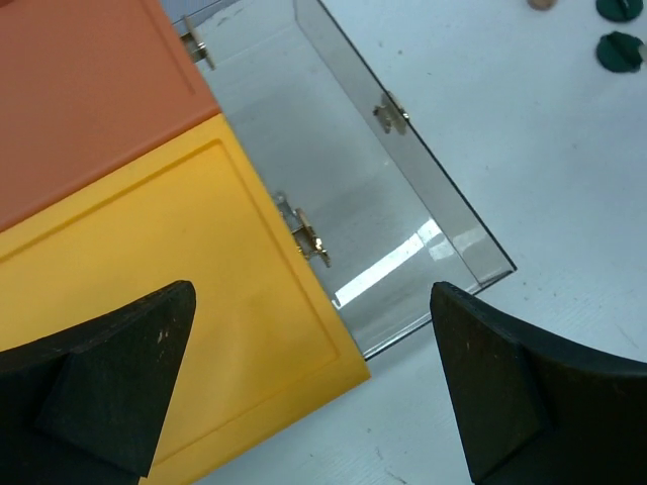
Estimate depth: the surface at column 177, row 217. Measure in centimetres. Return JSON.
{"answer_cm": 21.3}
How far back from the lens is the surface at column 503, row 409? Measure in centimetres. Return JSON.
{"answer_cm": 8.9}
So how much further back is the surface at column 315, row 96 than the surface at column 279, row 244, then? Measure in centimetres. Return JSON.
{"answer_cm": 28.2}
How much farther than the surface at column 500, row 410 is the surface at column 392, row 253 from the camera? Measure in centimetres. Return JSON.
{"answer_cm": 33.7}
